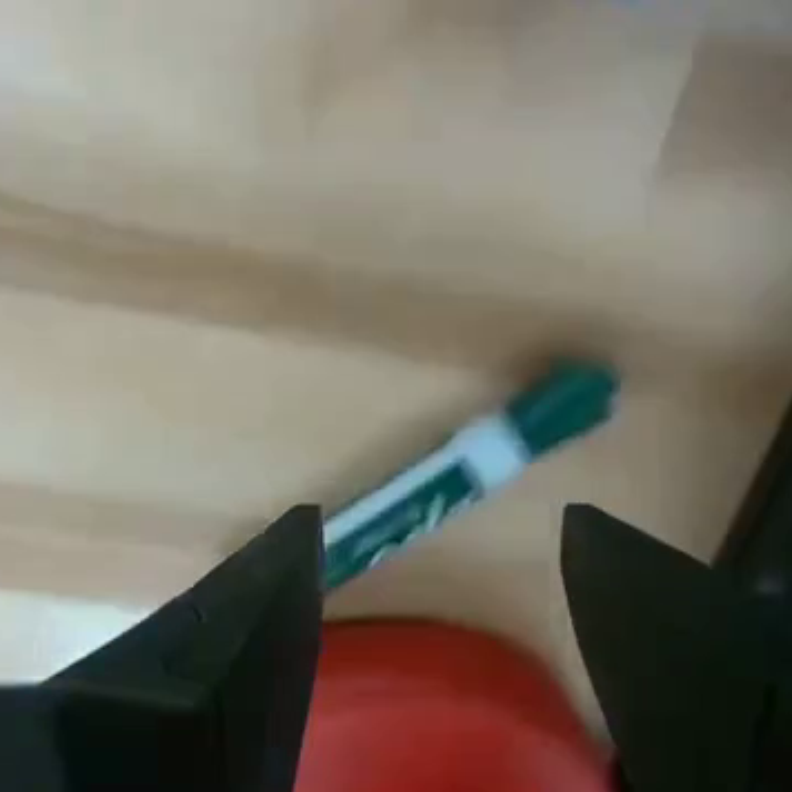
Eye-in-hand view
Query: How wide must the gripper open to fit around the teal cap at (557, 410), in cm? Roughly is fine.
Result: Just about 2 centimetres.
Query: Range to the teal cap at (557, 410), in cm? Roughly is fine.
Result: Somewhere near 19 centimetres.
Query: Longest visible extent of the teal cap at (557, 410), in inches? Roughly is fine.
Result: I'd say 1 inch.
